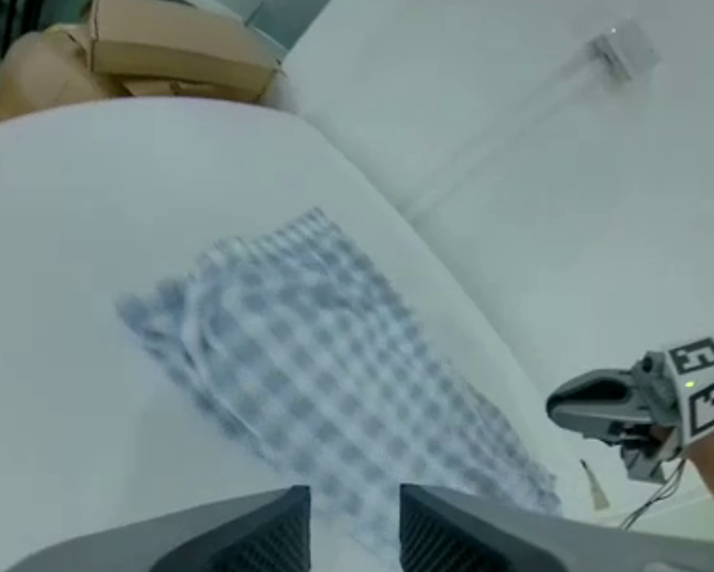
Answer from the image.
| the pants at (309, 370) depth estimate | 7.5 inches |
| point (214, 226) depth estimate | 8.4 inches |
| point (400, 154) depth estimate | 20.5 inches |
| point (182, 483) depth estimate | 3.9 inches |
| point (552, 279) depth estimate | 20.6 inches |
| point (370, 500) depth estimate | 6.0 inches |
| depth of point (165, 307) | 5.9 inches |
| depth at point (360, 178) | 19.8 inches |
